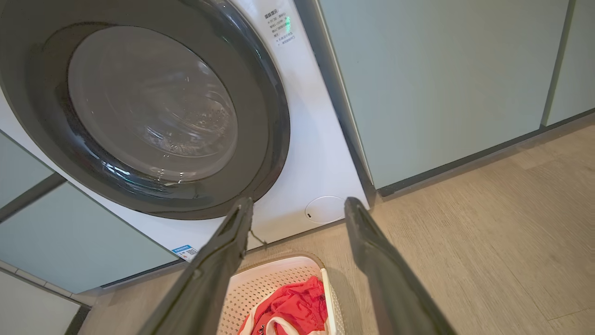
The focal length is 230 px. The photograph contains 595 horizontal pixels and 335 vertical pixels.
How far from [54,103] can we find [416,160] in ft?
2.45

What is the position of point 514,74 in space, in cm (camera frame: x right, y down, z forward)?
(45.2, -18.8, 45.1)

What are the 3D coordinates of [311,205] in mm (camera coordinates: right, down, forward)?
(42, 106, 607)

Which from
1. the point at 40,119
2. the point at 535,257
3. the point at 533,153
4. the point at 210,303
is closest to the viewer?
the point at 210,303

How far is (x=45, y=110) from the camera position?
1.240ft

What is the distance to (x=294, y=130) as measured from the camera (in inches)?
18.36

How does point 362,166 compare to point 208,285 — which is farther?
point 362,166

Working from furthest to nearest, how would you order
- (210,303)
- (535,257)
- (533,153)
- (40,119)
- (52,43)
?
1. (533,153)
2. (535,257)
3. (40,119)
4. (52,43)
5. (210,303)

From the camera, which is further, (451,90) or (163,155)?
(163,155)

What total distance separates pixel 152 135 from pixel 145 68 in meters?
0.14

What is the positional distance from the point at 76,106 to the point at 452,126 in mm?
762

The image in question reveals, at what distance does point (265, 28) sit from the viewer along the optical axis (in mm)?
356

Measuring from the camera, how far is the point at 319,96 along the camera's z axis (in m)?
0.43

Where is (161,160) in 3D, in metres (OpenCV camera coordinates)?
(-0.302, -0.013, 0.510)

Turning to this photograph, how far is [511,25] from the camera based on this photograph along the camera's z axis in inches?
15.59

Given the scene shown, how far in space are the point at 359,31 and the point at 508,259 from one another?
53.3 centimetres

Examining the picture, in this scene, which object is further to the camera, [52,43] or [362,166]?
[362,166]

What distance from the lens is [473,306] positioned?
1.372 feet

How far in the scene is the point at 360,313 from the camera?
19.49 inches

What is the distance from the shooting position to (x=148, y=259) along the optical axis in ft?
2.42

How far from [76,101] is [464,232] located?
0.84 metres

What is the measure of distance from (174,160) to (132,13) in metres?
0.29

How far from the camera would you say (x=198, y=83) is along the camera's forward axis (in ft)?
1.33
